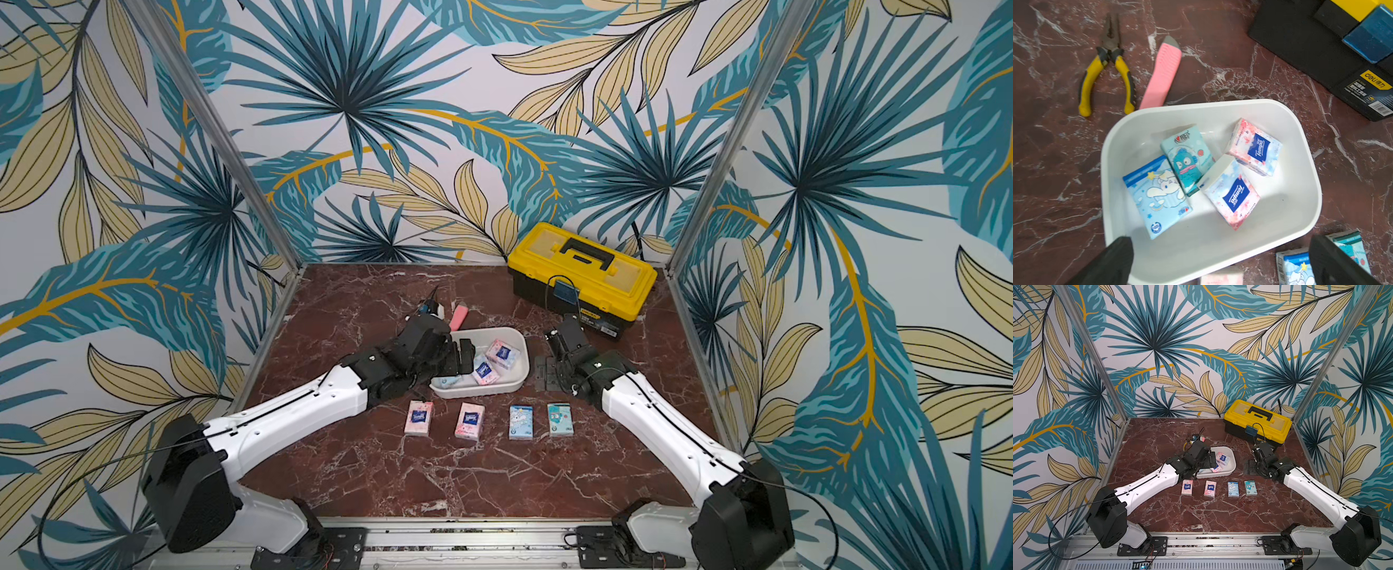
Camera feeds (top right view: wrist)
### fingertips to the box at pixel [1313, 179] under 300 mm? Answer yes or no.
yes

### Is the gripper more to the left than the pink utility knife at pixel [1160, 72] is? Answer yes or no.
no

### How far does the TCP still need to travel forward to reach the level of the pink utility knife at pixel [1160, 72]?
22.6 cm

